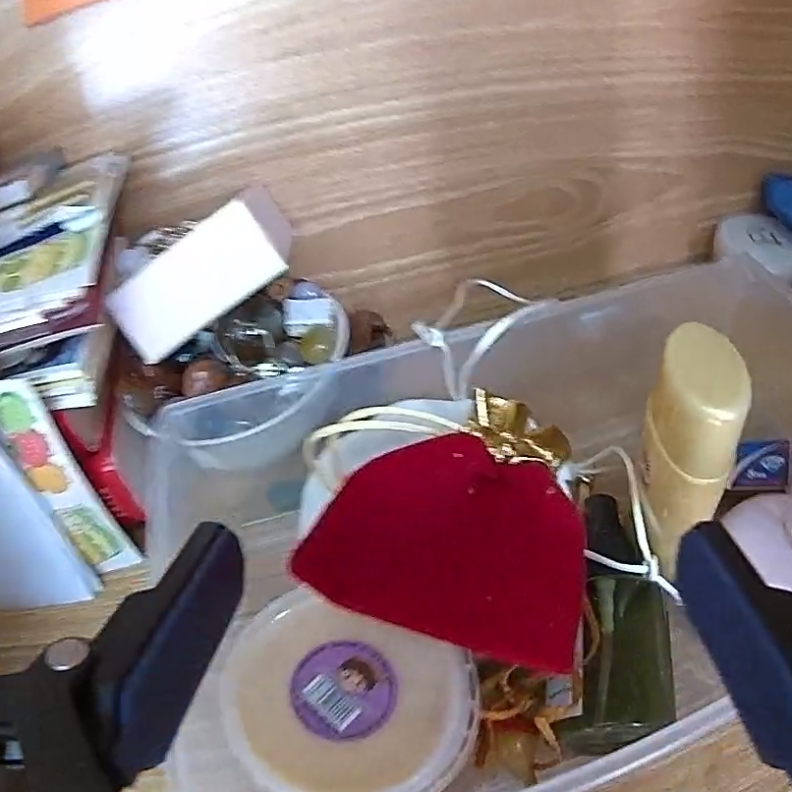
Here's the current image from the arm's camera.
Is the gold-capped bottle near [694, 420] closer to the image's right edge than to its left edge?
yes
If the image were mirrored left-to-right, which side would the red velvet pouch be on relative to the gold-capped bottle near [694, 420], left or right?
right
